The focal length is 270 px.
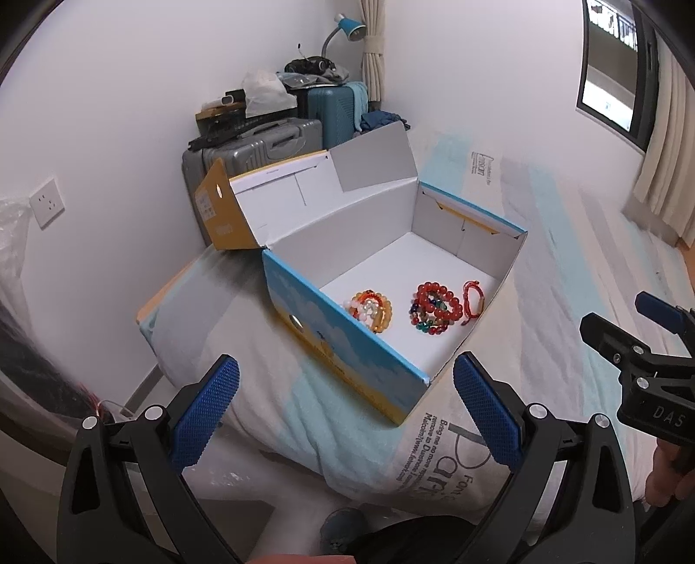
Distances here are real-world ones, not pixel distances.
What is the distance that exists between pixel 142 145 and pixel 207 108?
23.1 centimetres

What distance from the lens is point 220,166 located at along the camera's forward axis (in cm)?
25.8

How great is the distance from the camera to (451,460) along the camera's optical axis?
23.9 centimetres

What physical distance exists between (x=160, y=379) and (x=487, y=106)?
6.110ft

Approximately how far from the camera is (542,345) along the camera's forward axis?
344 mm

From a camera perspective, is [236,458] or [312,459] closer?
[312,459]

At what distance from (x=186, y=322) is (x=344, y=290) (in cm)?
25.9

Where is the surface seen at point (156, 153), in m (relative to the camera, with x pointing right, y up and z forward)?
(-0.561, 0.392, 0.576)

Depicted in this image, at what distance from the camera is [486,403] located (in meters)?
0.078

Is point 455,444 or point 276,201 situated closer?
point 455,444

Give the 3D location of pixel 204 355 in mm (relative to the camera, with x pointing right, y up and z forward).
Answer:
(-196, -98, 328)

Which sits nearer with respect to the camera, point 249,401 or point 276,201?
point 249,401

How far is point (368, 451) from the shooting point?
25.8 centimetres

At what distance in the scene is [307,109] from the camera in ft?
2.739

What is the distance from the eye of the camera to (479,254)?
0.450 m

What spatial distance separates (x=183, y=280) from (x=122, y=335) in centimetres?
53.7

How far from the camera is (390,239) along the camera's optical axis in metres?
0.504

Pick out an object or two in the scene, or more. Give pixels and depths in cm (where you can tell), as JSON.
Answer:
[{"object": "open blue-and-yellow cardboard box", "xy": [347, 342], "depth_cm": 24.7}, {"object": "wall socket", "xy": [45, 208]}, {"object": "thin red cord bracelet", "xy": [473, 299]}, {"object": "window", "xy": [616, 65]}]
